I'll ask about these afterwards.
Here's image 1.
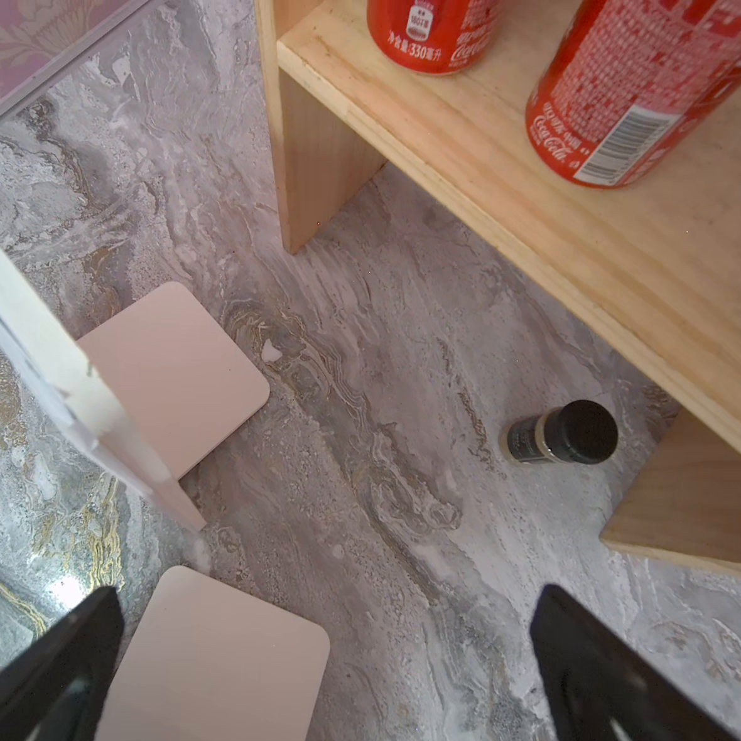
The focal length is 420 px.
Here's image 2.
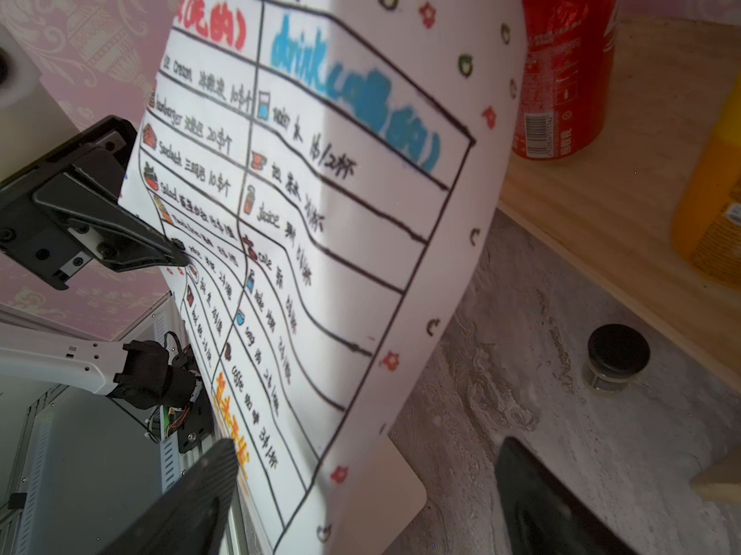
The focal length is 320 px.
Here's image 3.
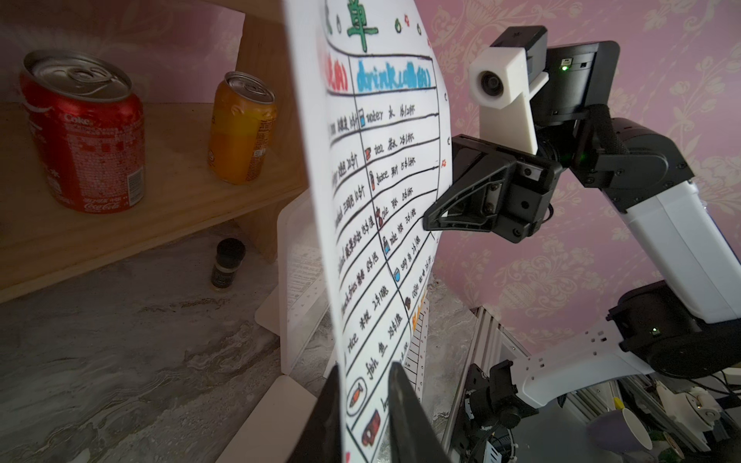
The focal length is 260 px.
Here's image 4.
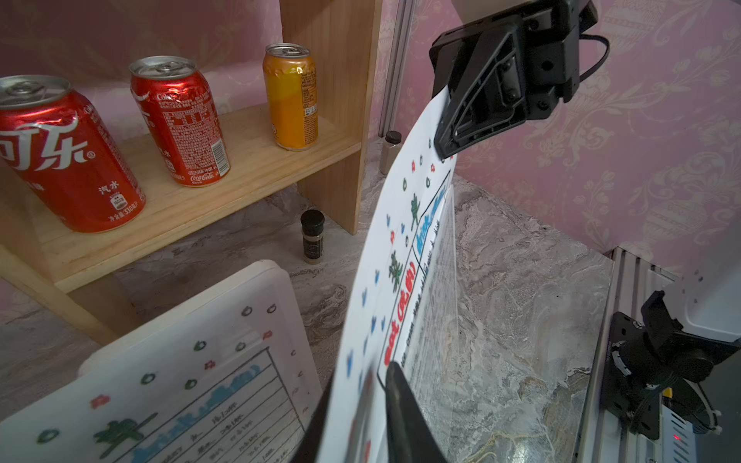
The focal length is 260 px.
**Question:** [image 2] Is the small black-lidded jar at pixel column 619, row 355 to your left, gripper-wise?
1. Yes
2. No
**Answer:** 2

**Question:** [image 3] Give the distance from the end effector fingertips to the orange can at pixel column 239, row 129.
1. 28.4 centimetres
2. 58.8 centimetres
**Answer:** 1

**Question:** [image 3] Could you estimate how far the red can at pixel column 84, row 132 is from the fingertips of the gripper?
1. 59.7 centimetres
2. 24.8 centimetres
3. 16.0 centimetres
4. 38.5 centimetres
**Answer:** 2

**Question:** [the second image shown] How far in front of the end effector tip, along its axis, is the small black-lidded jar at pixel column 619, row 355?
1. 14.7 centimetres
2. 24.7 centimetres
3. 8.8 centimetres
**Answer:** 1

